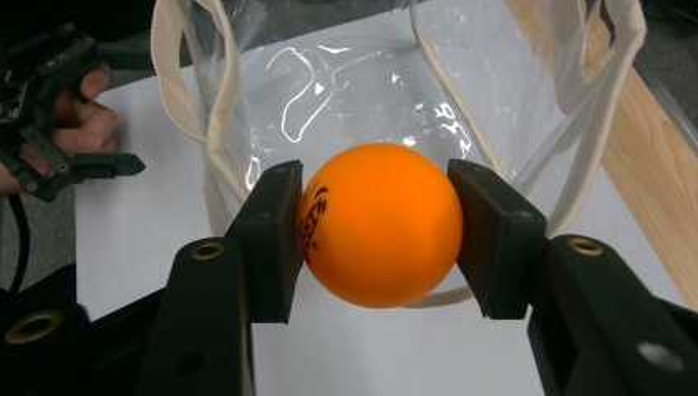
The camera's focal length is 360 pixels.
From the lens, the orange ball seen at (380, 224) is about 8.3cm away.
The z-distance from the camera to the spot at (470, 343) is 28.9cm.
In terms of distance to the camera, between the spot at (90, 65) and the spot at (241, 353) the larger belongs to the spot at (90, 65).
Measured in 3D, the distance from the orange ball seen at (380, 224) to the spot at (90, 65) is 32.6cm.
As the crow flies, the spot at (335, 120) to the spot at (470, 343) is 23.7cm.
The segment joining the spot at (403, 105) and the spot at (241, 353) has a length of 34.0cm.
